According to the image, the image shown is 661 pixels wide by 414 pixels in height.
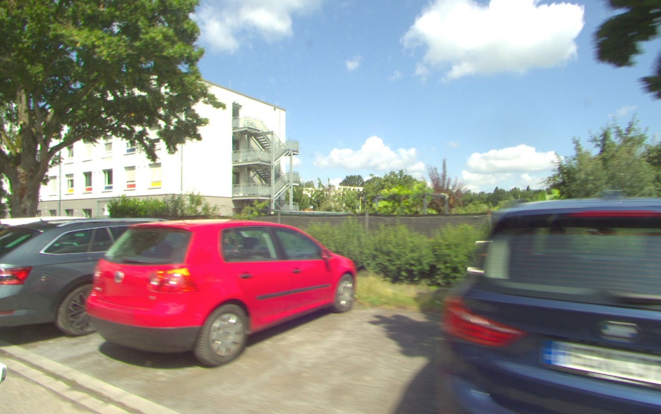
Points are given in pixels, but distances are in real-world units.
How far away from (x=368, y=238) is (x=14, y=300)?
23.7 feet

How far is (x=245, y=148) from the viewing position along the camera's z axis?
34973 millimetres

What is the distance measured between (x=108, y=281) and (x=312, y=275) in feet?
7.93

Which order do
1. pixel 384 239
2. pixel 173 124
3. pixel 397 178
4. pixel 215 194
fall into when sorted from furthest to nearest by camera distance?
pixel 215 194 → pixel 397 178 → pixel 173 124 → pixel 384 239

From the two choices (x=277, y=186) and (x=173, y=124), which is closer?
(x=173, y=124)

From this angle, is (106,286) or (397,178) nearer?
(106,286)

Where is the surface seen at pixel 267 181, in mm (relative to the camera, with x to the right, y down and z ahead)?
(-5863, -2278, 36181)

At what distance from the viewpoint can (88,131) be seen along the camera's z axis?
12.9m

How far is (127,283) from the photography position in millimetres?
3831

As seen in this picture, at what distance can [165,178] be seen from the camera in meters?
29.2

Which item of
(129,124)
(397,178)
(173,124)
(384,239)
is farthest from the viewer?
(397,178)

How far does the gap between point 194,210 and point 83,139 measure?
613 centimetres

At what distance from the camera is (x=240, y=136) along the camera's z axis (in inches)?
1359

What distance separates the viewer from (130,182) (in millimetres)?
32259

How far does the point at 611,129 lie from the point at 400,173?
13361 millimetres

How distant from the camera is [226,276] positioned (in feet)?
13.2

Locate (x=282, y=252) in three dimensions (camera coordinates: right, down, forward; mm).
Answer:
(-611, 558, 4933)

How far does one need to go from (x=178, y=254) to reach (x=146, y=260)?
1.07 feet

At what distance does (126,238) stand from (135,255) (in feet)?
0.82

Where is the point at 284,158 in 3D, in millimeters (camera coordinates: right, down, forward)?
(-4654, -4737, 39509)

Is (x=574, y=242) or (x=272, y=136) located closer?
(x=574, y=242)

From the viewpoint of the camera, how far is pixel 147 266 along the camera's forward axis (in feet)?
12.4

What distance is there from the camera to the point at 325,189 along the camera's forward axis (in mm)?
45765
